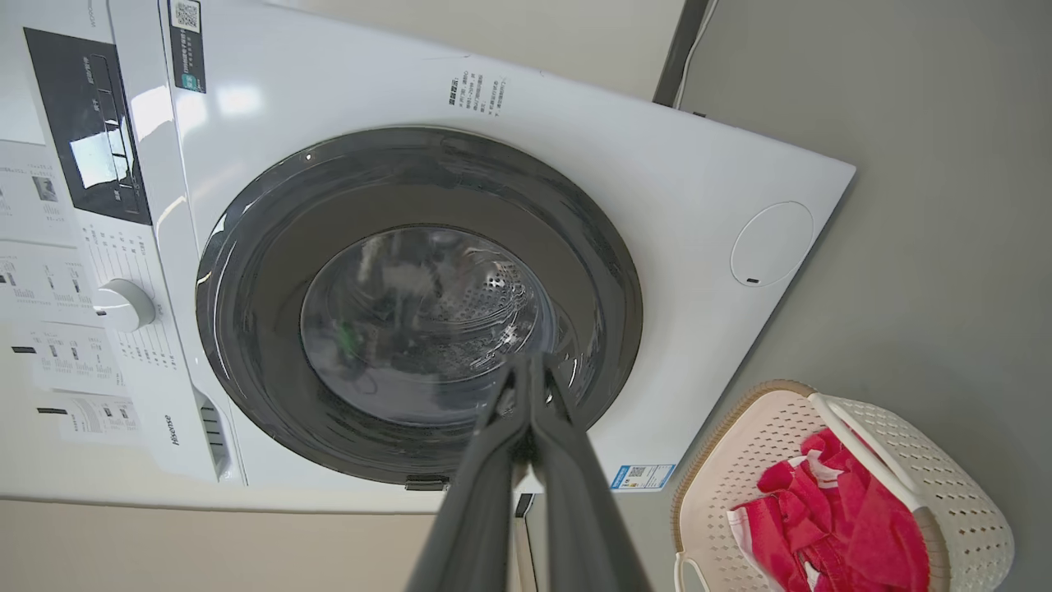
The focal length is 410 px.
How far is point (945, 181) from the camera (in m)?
0.380
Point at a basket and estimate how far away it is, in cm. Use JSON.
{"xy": [783, 412], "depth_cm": 45.4}
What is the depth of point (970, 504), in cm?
29.7
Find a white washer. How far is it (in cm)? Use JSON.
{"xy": [293, 145], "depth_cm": 38.0}
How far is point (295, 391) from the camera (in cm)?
52.3
